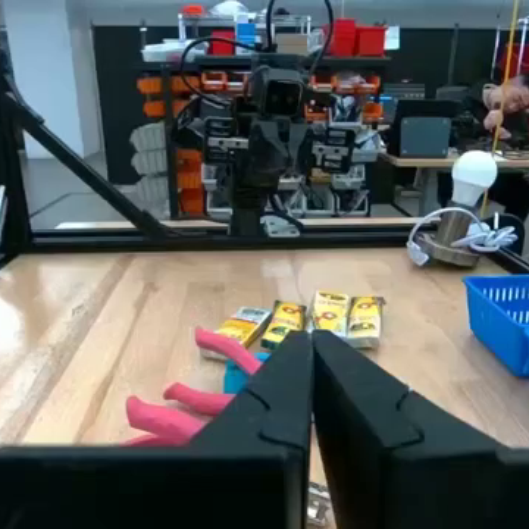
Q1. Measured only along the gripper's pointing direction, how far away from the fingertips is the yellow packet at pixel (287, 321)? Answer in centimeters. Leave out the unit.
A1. 33.6

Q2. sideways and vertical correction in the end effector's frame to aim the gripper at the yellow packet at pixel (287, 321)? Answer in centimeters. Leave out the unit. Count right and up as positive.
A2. (1.4, -16.3)

